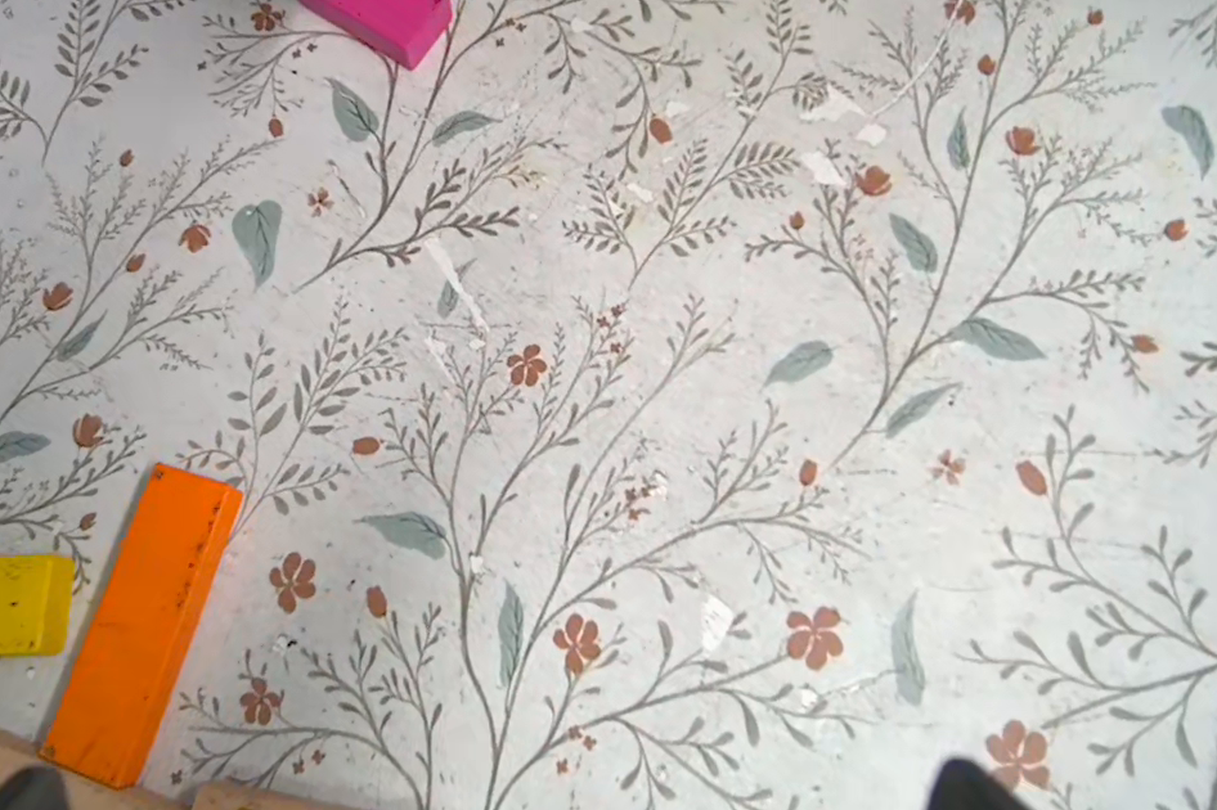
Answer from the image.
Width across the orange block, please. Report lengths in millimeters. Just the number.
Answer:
32
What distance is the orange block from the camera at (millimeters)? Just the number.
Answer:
273
